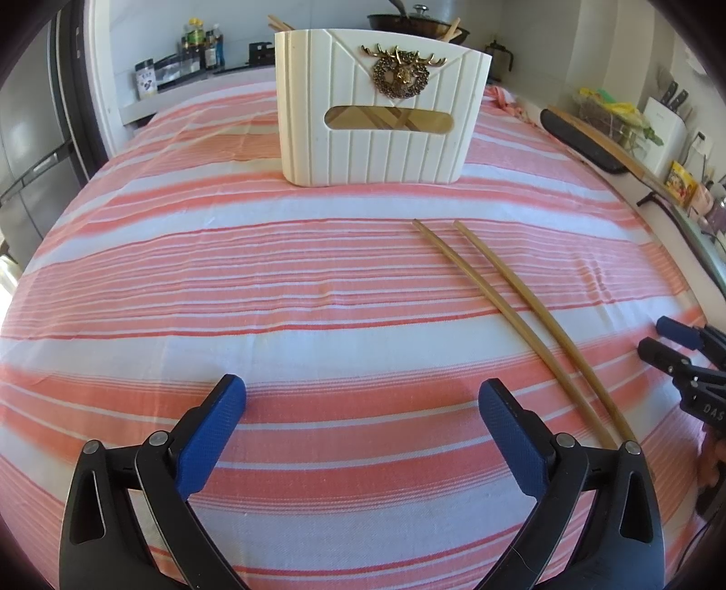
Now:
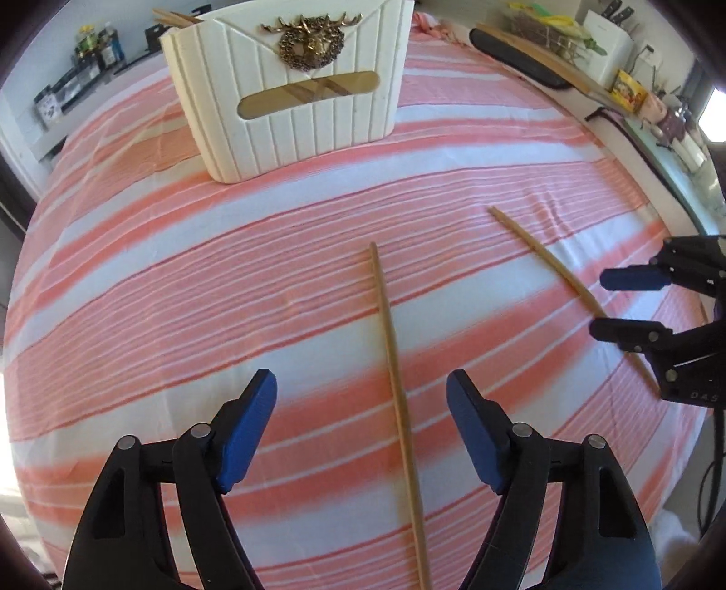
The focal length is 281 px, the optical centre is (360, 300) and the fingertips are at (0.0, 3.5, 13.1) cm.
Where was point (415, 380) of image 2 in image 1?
[436, 399]
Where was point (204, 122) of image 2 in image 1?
[293, 118]
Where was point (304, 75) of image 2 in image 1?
[389, 101]
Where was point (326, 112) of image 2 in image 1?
[402, 143]
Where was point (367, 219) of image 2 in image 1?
[420, 243]
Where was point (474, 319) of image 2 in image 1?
[508, 354]
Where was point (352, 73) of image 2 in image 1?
[430, 111]
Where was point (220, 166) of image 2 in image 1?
[295, 165]
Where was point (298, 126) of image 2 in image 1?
[375, 149]
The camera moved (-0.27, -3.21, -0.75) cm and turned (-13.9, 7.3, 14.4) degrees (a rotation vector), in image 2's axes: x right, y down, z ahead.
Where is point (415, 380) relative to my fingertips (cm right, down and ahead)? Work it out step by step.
Match in image 1: (436, 399)
Lens distortion: small
Corrected for the turn = (436, 399) rotated by (13.9, -7.3, -14.4) degrees = (409, 310)
Shift in y = 310 − 380 = -70 px
Pixels from centre = 310 − 300 = 10 px
Depth = (focal length × move down − pixels from centre × move ahead) ÷ shift = (281 × (-3.21) − 10 × (-0.75)) ÷ (-70) = (-902.01 − (-7.5)) ÷ (-70) = -894.51 ÷ (-70) = 12.8 cm
Right of the camera ≈ 2.6 cm
Down from the camera ≈ 3.8 cm
Offset = (right, down, depth) − fingertips = (2.6, 3.8, 12.8) − (0.0, 3.5, 13.1) = (2.6, 0.3, -0.3) cm
Would closing now pinch that exact spot? maybe
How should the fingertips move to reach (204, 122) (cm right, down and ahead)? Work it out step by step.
Match in image 1: (293, 118)
Lens distortion: too large to triangulate
Estimated depth ≈ 12.6 cm
Right of the camera ≈ -9.5 cm
Down from the camera ≈ -10.9 cm
Offset = (right, down, depth) − fingertips = (-9.5, -10.9, 12.6) − (0.0, 3.5, 13.1) = (-9.5, -14.4, -0.5) cm
Would closing now pinch that exact spot? no
